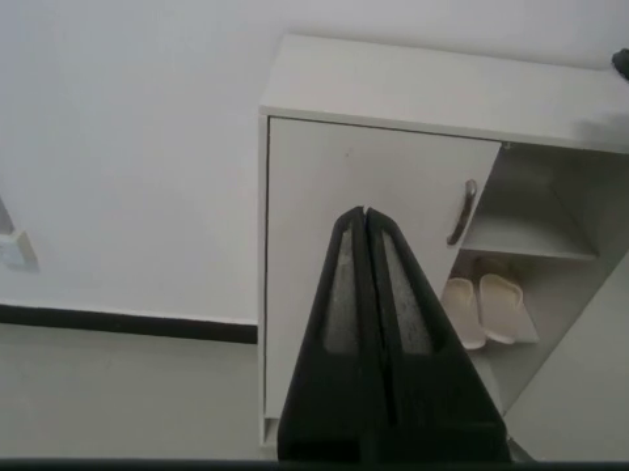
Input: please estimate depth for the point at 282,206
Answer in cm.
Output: About 44.4 centimeters from the camera.
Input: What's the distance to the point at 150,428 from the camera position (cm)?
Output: Estimated at 85.7 centimeters.
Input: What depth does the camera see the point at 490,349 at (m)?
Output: The camera is 0.864 meters from the point at 490,349.
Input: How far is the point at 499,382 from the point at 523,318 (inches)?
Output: Approximately 6.8 inches.
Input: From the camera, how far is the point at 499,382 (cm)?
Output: Depth: 81.4 centimeters.
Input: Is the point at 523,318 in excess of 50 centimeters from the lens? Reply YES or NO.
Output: YES.
